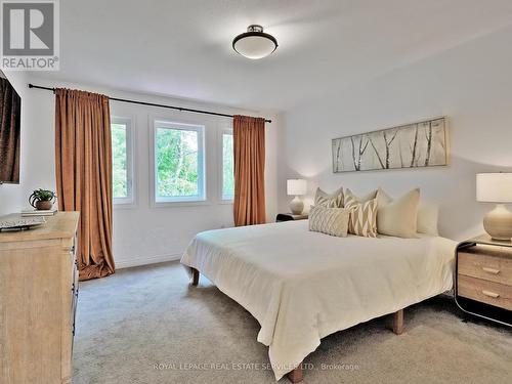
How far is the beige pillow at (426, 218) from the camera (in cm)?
267.4
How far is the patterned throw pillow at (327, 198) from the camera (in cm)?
318.4
